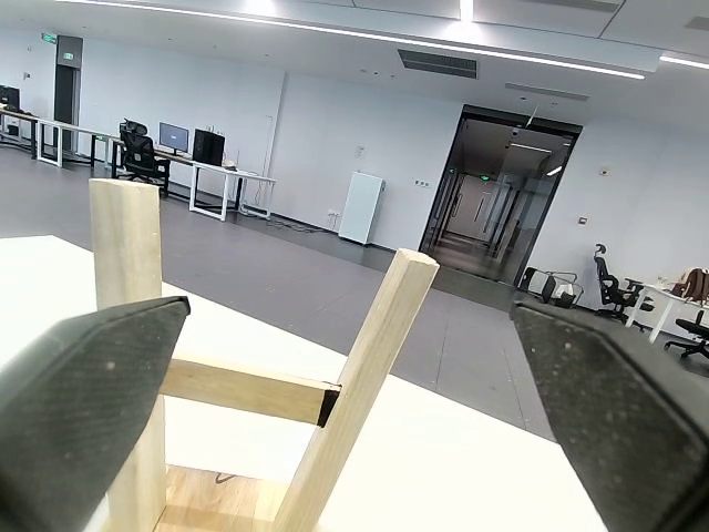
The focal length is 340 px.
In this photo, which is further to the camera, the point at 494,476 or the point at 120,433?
the point at 494,476

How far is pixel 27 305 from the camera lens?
44.3 cm

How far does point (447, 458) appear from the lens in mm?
369

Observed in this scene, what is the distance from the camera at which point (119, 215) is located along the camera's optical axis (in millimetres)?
169

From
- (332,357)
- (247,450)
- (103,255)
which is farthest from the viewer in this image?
(332,357)

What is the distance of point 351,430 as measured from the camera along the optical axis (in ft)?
0.678

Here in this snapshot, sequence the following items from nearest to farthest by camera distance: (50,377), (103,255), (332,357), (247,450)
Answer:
(50,377) < (103,255) < (247,450) < (332,357)

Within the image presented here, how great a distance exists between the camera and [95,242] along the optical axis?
17.2cm

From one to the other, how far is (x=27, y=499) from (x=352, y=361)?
0.552ft

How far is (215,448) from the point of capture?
0.308 m

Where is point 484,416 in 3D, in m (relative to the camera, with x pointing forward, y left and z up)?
(0.462, -0.180, -0.180)

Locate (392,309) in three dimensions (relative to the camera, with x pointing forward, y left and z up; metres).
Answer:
(0.187, -0.022, -0.014)

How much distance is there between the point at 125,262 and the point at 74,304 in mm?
413

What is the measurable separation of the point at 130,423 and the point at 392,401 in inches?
15.88

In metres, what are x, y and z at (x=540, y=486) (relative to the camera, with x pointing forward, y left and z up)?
(0.363, -0.202, -0.217)

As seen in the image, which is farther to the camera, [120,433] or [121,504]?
[121,504]

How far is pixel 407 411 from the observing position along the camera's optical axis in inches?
16.90

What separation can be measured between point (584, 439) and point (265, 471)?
29.4 centimetres

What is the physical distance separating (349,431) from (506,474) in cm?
26.2

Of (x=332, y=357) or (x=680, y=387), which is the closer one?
(x=680, y=387)

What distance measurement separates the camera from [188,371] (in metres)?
0.195

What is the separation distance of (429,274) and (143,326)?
0.454 feet

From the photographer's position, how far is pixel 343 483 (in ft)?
1.003
